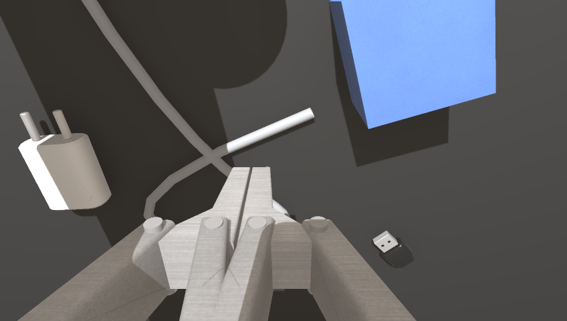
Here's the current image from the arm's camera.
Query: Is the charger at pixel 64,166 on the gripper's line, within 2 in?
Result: no
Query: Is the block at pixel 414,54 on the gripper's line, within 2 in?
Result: no
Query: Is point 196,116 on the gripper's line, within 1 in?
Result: no
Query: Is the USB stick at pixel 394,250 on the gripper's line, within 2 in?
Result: no
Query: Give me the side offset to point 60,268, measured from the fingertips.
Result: Looks like 16.5 cm to the left.
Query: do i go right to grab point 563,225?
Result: yes
